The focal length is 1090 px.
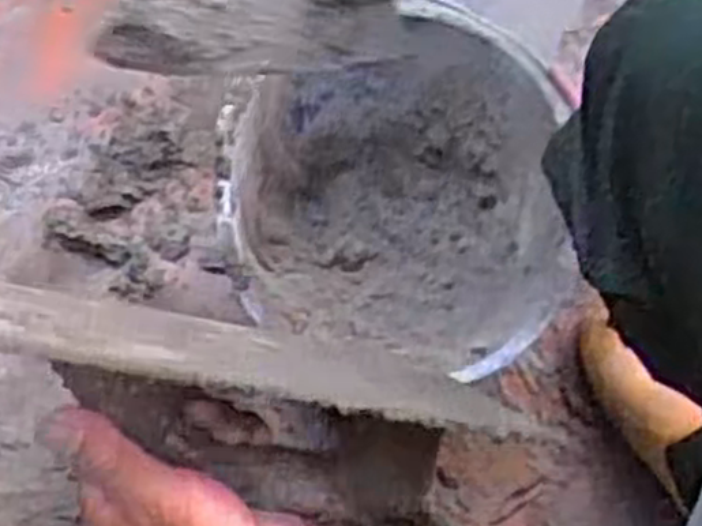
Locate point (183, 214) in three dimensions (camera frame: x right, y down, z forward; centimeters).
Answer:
(-13.6, -3.9, 88.0)

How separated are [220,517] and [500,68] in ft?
1.468

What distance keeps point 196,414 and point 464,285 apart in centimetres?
38.1

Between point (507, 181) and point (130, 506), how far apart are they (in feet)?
1.490

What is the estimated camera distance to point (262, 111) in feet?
2.594

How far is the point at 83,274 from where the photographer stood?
84.2 centimetres

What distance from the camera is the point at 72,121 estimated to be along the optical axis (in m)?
0.911

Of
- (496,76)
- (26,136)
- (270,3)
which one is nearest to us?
(270,3)

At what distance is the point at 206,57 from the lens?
0.554 meters

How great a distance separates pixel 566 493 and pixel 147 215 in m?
0.382

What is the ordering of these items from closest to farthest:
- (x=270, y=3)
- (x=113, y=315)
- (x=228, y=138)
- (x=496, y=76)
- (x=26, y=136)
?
(x=113, y=315), (x=270, y=3), (x=228, y=138), (x=496, y=76), (x=26, y=136)

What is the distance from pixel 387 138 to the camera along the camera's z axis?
33.63 inches

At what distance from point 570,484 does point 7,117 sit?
53.8 centimetres

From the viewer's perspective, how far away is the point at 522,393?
33.40 inches

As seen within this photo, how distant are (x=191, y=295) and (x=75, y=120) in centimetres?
19.1

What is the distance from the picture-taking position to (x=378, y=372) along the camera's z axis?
0.515m

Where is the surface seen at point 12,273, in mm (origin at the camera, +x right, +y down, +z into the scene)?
(-263, 8, 831)

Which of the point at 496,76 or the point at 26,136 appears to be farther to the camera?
the point at 26,136

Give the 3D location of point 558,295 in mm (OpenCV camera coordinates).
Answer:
(126, 19, 689)

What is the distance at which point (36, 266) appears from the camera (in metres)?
0.837

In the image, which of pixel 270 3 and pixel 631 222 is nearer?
pixel 631 222

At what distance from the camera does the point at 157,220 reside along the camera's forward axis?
87.3 cm

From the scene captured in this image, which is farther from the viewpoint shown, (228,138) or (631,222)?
(228,138)
